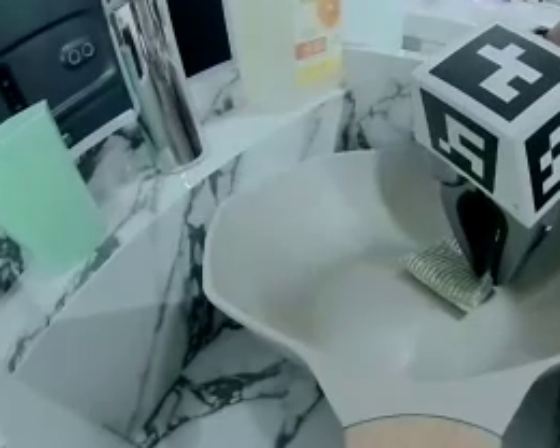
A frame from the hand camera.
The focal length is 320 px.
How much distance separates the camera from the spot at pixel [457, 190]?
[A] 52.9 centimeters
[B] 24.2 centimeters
[B] 24.2 centimeters
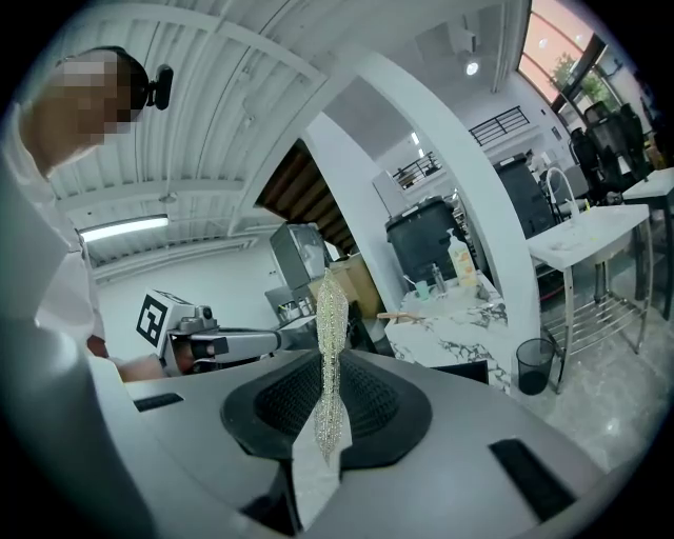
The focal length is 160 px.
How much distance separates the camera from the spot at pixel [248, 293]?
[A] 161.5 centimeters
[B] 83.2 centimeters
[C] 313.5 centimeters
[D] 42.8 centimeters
[C] 313.5 centimeters
